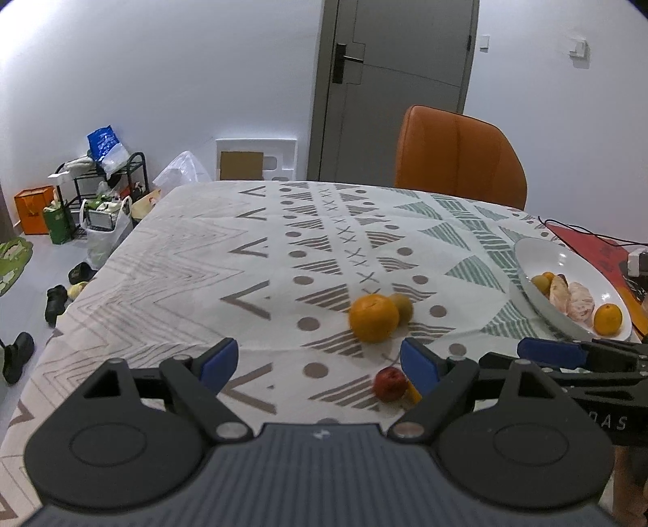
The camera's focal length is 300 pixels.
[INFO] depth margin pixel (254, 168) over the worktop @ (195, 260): 129 cm
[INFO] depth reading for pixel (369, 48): 128 cm
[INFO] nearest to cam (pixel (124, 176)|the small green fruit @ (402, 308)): the small green fruit @ (402, 308)
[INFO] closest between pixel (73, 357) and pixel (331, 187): pixel (73, 357)
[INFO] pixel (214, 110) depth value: 143 cm
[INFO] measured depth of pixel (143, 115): 136 cm
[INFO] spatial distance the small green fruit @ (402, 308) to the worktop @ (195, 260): 21 cm
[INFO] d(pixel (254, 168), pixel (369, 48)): 95 cm
